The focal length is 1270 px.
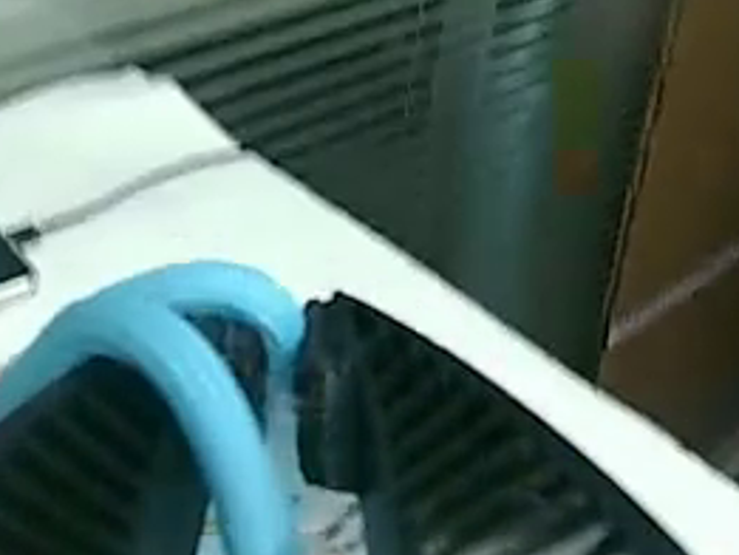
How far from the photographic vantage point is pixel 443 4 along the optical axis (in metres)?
0.97

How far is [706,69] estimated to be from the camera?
1.17 meters

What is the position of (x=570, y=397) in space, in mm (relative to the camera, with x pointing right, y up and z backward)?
(87, -51, -562)

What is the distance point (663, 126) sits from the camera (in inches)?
45.53

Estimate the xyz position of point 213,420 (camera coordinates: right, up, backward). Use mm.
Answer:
(-14, -13, -117)

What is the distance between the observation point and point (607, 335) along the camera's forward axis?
4.224 feet

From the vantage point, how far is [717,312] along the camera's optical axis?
57.27 inches

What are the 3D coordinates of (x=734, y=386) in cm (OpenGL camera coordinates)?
(44.9, -13.2, -160.3)

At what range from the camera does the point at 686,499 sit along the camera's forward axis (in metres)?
0.52

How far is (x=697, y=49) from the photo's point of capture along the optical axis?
113.5 centimetres

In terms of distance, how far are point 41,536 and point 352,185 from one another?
911 millimetres

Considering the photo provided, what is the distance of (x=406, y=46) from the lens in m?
0.97

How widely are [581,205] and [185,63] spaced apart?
0.54m

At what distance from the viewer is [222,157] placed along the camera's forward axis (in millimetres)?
677
